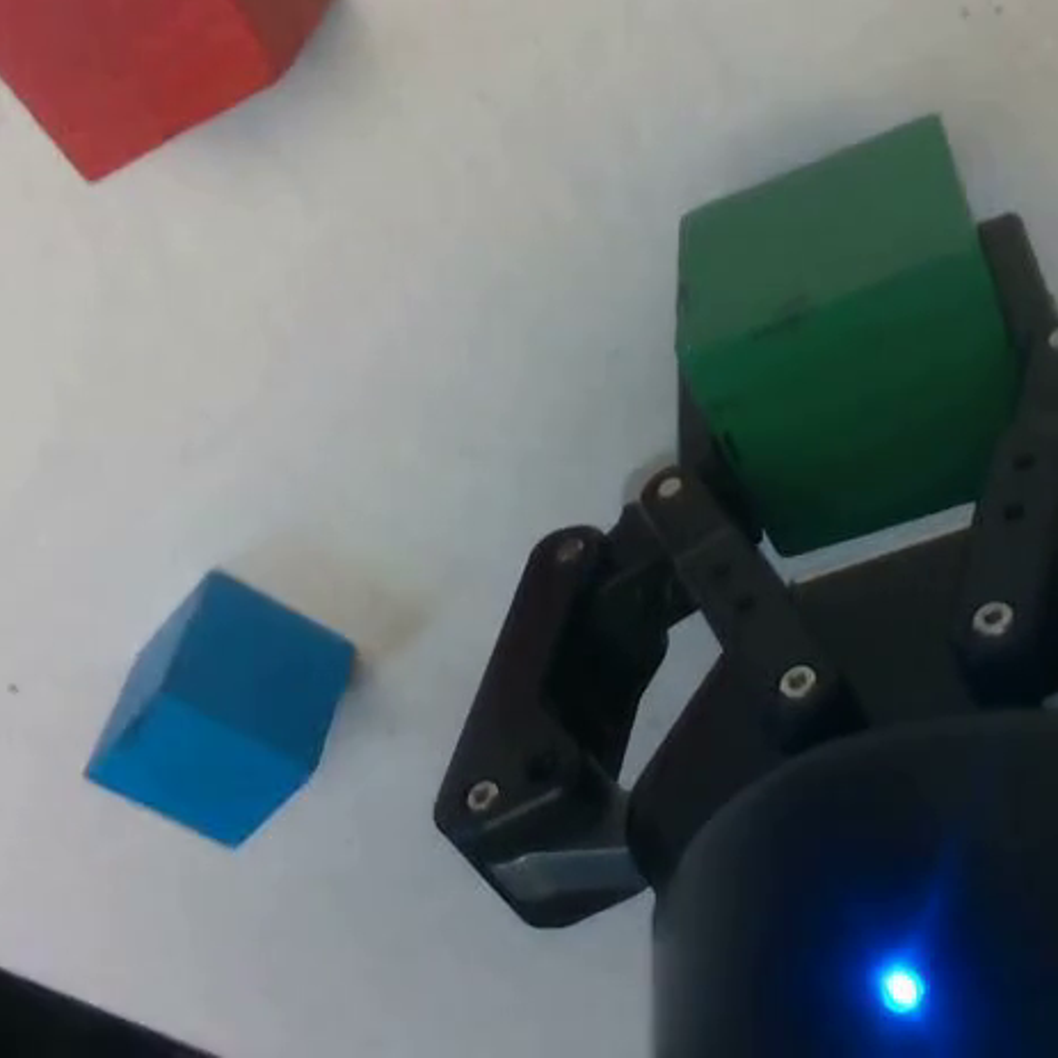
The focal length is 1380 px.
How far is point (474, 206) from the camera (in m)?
0.325
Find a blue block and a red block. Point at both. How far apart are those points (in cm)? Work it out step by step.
Blue block: at (215, 709), depth ≈ 37.6 cm
Red block: at (115, 35), depth ≈ 25.2 cm
Offset across the image ≈ 13.8 cm
Depth offset = 37.6 - 25.2 = 12.4 cm
Distance = √(offset across the image² + depth offset²) = √(13.8² + 12.4²) = 18.6 cm
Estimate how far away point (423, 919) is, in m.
0.516
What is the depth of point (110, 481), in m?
0.387
